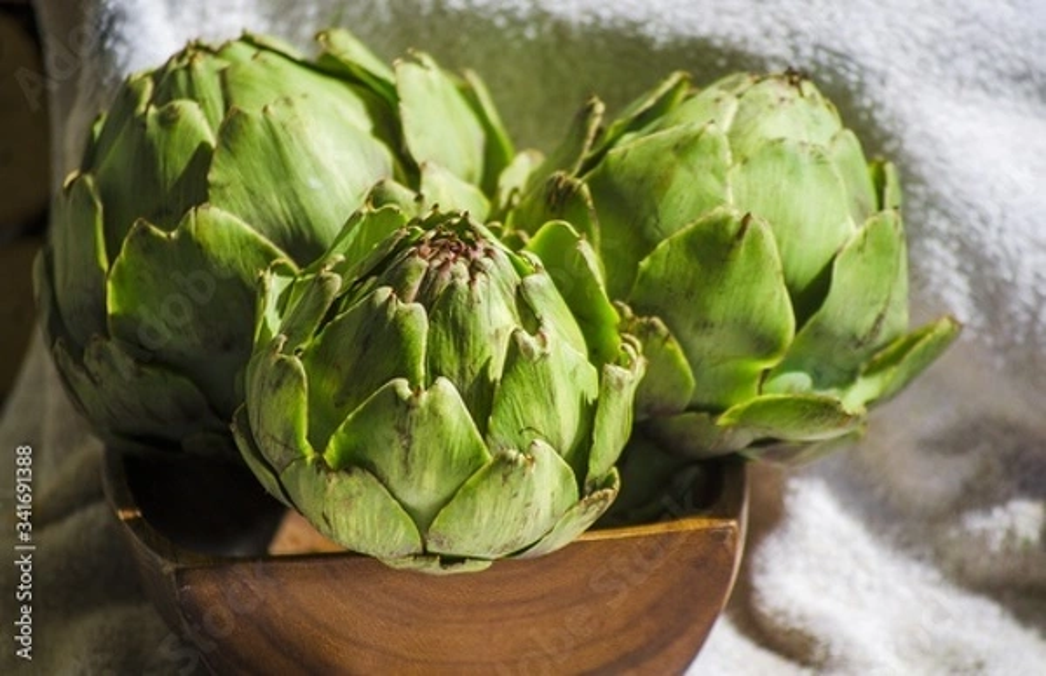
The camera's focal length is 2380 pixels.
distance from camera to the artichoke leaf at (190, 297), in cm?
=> 58.5 cm
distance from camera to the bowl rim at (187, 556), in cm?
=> 56.5 cm
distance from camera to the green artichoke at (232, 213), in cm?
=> 58.4 cm
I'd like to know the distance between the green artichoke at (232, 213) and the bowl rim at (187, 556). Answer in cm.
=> 8.5 cm
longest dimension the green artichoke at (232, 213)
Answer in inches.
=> 4.7 in
